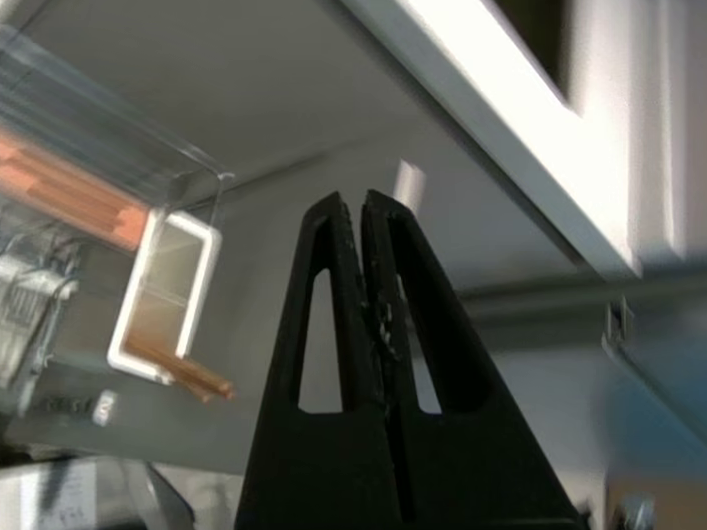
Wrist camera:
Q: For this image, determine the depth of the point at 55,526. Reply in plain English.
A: The camera is separated from the point at 55,526 by 746 millimeters.
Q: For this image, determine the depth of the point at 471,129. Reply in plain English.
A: The camera is separated from the point at 471,129 by 598 millimeters.
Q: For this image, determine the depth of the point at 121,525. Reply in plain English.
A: The camera is separated from the point at 121,525 by 747 millimeters.
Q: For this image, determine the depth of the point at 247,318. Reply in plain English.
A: The camera is separated from the point at 247,318 by 668 millimeters.
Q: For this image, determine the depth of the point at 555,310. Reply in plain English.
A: The camera is separated from the point at 555,310 by 821 millimeters.
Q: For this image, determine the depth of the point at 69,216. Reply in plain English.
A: The camera is separated from the point at 69,216 by 532 millimeters.
